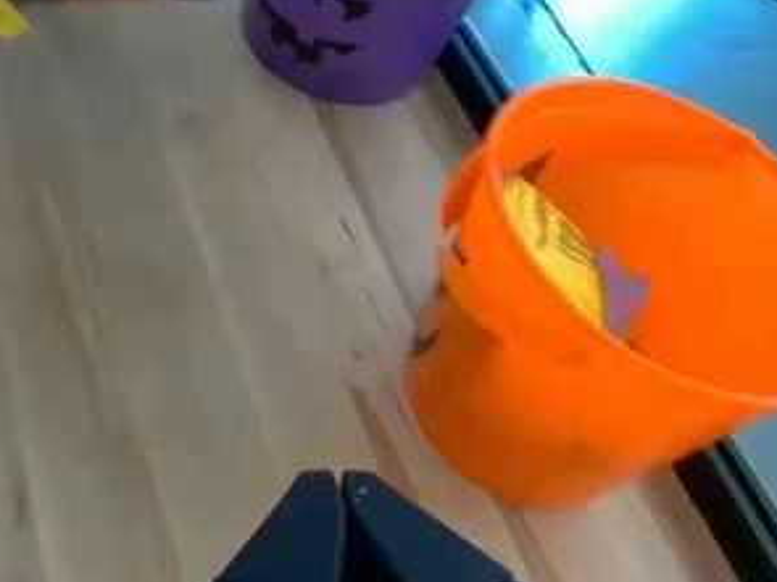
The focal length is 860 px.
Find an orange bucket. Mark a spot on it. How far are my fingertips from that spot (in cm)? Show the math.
Where the fingertips would meet: at (351, 507), depth: about 10.9 cm
Orange bucket: at (557, 409), depth: about 28.4 cm
Forward = object depth - fingertip depth = 28.4 - 10.9 = 17.5 cm
Right of the fingertips: about 8.5 cm
Down from the fingertips: about -0.2 cm
Distance = sqrt(forward^2 + right^2 + down^2) = sqrt(17.5^2 + 8.5^2 + (-0.2)^2) = 19.5 cm
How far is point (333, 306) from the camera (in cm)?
38.4
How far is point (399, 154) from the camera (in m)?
0.455
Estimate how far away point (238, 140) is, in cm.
42.9
